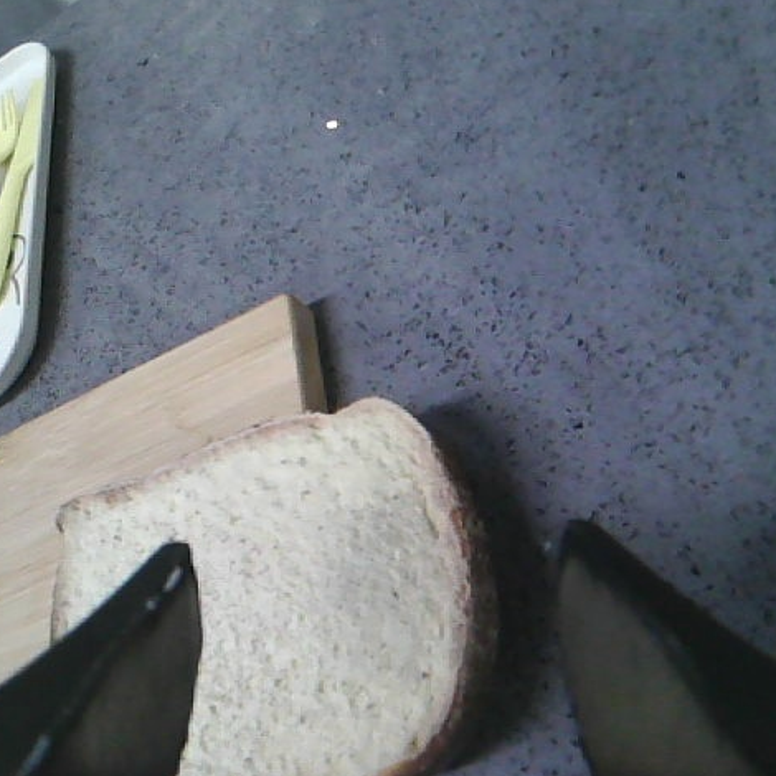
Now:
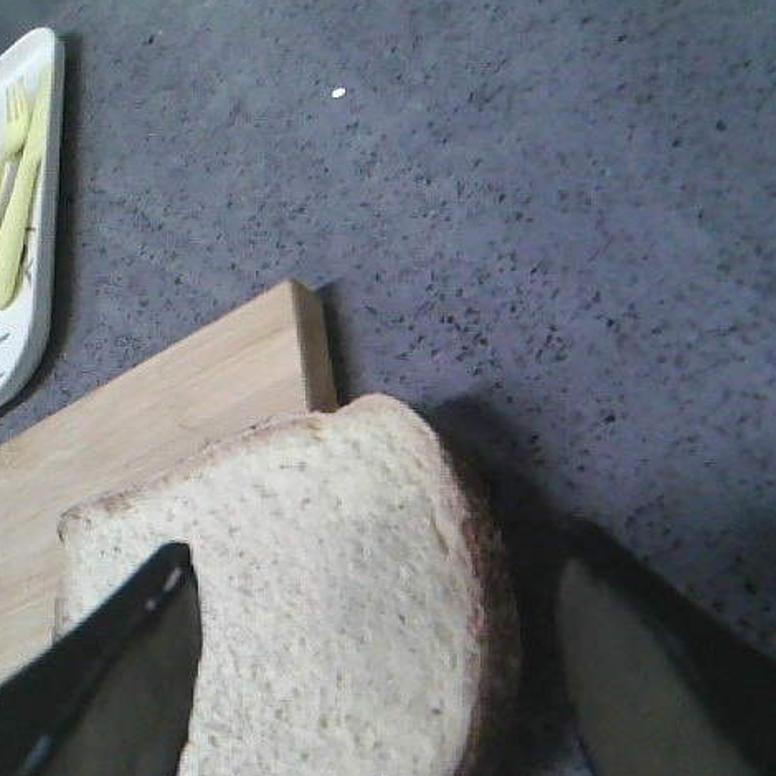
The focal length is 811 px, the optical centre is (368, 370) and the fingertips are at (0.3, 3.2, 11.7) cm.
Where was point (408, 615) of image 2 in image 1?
[401, 591]
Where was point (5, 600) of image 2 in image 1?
out of view
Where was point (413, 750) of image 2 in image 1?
[404, 709]
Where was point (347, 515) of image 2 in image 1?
[345, 505]
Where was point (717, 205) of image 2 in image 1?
[676, 244]
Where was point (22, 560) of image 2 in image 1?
[12, 552]
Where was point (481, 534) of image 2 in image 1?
[467, 521]
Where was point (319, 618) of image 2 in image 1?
[318, 596]
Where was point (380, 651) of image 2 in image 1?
[374, 624]
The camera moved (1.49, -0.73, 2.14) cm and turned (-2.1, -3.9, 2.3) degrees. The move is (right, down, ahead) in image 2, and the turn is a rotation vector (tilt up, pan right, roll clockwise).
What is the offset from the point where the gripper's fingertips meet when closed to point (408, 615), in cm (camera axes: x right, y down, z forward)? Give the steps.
In image 1: (401, 591)
Lens distortion: small
Corrected for the turn = (401, 591) rotated by (2.1, 3.9, -2.3) degrees = (464, 558)
Parallax in y = 558 - 615 = -57 px
Pixels from centre = 558 - 370 = 188 px
Depth = (focal length * move down - pixels from centre * move ahead) / parallax = (811 * (-0.73) - 188 * 2.14) / (-57) = (-592.03 - 402.32) / (-57) = -994.35 / (-57) = 17.4 cm
Right of the camera = (x - centre x) * depth / focal length = (408 - 368) * 17.4 / 811 = 0.9 cm
Down from the camera = (y - centre y) * depth / focal length = (615 - 370) * 17.4 / 811 = 5.3 cm
From the fingertips = (right, down, depth) - fingertips = (0.9, 5.3, 17.4) - (0.3, 3.2, 11.7) = (0.6, 2.1, 5.7) cm
Would the fingertips close on that exact spot? no
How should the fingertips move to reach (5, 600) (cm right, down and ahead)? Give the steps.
In image 1: out of view, so can't triangulate
Depth by eye ≈ 28.8 cm
Right of the camera ≈ -12.7 cm
Down from the camera ≈ 8.1 cm
From the fingertips = (right, down, depth) - fingertips = (-12.7, 8.1, 28.8) - (0.3, 3.2, 11.7) = (-13.0, 4.9, 17.1) cm
Would the fingertips close on that exact spot? no
